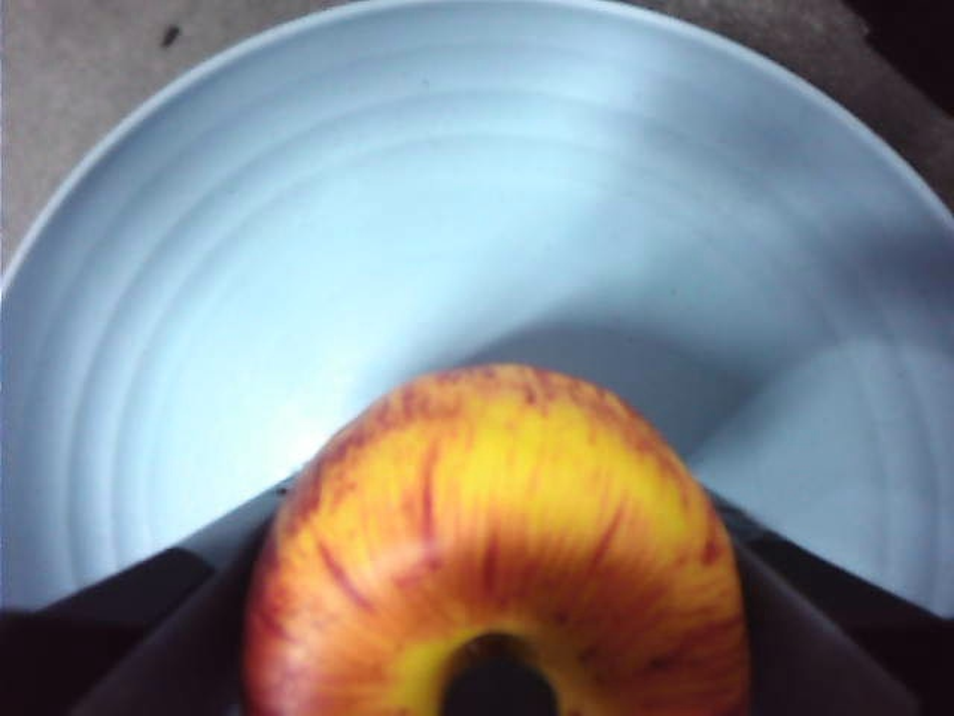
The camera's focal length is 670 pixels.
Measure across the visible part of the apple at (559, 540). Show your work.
Real span ≈ 5.5 cm
Edge pixels: (266, 540), (729, 540)
Span in the image = 729 − 266 = 463 px
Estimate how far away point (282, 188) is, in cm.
13.2
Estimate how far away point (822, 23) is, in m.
0.13
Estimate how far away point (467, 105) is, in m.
0.13
